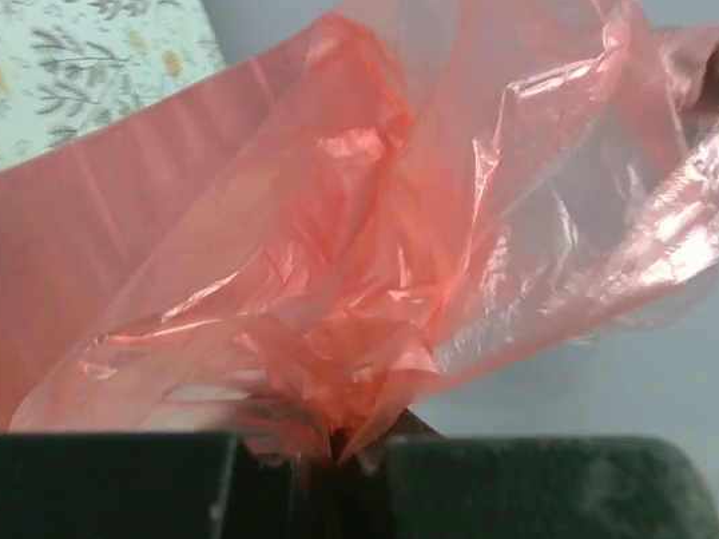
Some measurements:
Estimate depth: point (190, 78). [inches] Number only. 17.3
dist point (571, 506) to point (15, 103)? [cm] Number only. 33.4
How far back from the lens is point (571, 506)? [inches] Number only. 1.2
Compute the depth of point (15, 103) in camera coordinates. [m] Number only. 0.276
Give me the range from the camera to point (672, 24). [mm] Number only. 455
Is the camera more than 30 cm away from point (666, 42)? No.
